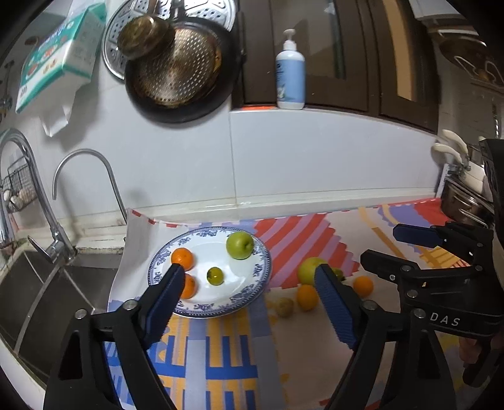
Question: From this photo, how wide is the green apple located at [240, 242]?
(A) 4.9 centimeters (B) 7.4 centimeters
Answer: (A) 4.9 centimeters

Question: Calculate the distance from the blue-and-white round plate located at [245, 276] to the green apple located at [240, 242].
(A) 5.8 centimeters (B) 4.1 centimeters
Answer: (A) 5.8 centimeters

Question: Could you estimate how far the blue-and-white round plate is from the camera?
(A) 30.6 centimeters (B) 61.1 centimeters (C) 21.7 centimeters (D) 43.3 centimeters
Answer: (A) 30.6 centimeters

